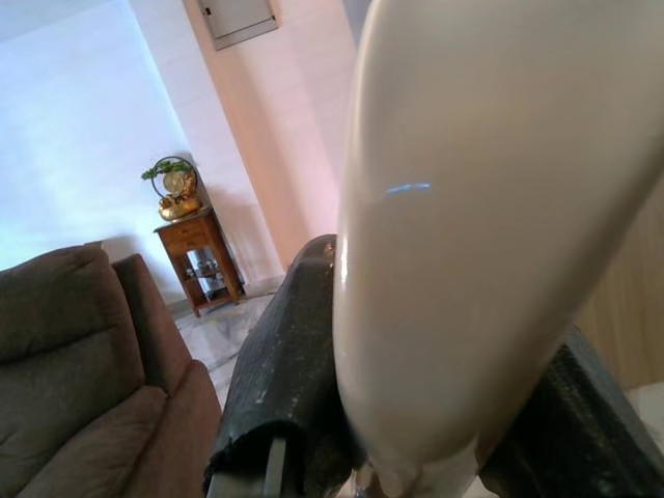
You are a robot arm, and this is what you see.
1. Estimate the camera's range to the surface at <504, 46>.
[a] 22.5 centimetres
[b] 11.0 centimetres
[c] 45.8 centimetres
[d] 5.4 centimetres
d
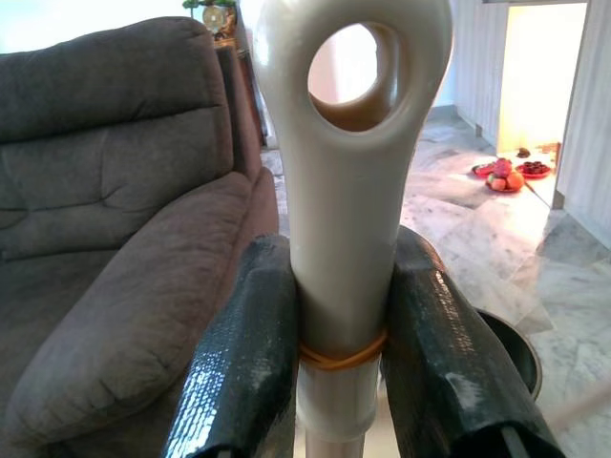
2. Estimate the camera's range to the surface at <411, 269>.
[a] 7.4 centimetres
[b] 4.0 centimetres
a
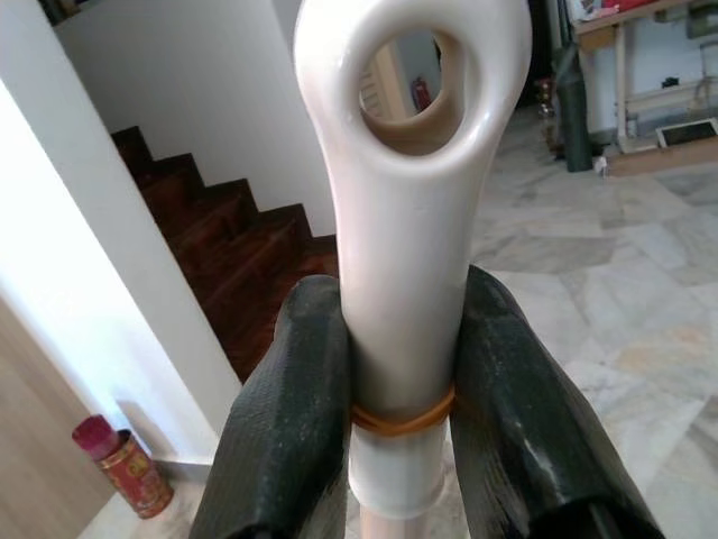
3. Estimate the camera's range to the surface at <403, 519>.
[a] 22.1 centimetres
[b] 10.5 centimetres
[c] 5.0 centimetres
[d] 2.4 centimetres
b
